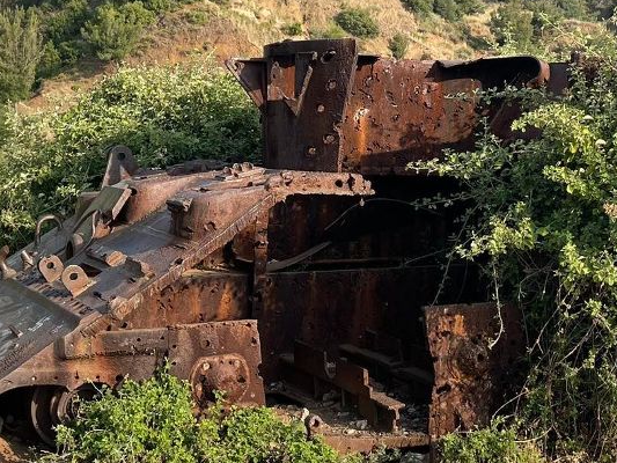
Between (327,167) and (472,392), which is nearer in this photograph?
(472,392)

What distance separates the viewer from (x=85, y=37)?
40.0 m

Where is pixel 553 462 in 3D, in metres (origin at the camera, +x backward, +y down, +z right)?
(-7.11, 1.42, 1.51)

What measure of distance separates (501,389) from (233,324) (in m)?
1.78

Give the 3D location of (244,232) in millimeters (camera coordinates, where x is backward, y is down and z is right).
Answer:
(-8308, 3, -445)

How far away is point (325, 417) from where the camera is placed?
822 cm

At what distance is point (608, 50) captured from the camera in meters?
7.95

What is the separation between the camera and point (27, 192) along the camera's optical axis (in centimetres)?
1170

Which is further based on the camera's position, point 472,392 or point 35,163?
point 35,163

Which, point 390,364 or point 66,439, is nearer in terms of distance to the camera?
point 66,439

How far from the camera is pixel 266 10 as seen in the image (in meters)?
40.8

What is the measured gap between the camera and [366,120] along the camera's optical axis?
28.3ft

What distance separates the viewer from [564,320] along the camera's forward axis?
277 inches

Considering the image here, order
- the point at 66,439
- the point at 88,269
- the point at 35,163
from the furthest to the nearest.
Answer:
the point at 35,163 → the point at 88,269 → the point at 66,439

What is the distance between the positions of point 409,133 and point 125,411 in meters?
3.28

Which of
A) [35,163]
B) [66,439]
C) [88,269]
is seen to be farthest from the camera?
[35,163]

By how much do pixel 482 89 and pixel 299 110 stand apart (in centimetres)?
137

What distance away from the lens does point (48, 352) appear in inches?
264

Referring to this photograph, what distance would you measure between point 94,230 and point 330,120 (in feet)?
6.10

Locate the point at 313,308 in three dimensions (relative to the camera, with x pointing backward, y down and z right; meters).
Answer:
(-8.57, 0.56, 0.04)

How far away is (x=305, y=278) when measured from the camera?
849 cm

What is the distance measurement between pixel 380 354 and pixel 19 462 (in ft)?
9.34

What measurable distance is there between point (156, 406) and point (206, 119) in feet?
17.5
